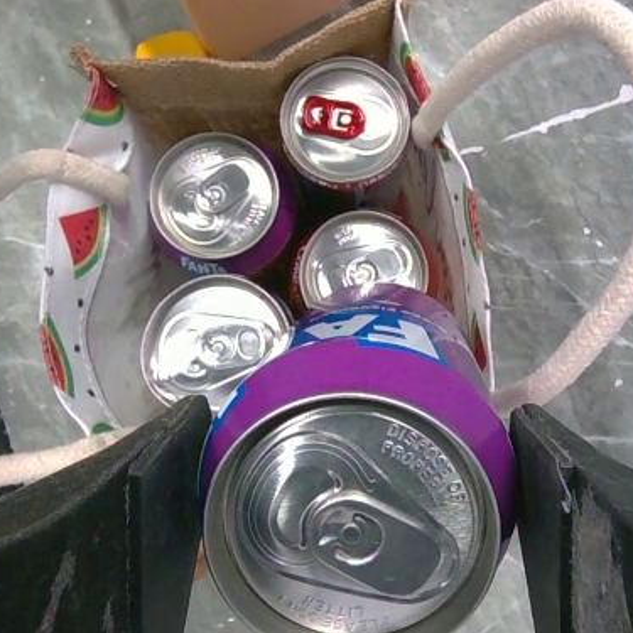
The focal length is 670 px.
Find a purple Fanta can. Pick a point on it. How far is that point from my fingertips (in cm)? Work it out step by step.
Where the fingertips would meet: at (378, 408), depth ≈ 14.9 cm
Purple Fanta can: at (358, 471), depth ≈ 11.8 cm
Forward = object depth - fingertip depth = 11.8 - 14.9 = -3.1 cm
Right of the fingertips ≈ -0.3 cm
Down from the fingertips ≈ 0.8 cm
Distance = √(forward² + right² + down²) = √((-3.1)² + (-0.3)² + 0.8²) = 3.2 cm
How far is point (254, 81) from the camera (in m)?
0.26
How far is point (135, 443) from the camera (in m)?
0.11
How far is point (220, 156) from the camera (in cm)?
27.8
